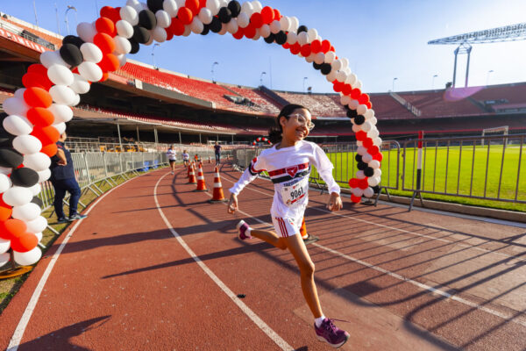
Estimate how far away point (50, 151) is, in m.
4.062
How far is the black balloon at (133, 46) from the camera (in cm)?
508.6
